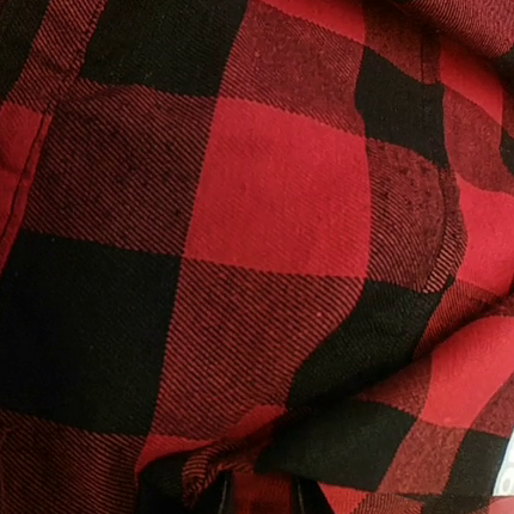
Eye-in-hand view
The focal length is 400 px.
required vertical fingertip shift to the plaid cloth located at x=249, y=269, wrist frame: 5.3 centimeters up
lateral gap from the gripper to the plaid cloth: 0.3 centimeters left
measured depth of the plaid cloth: 8.6 centimeters
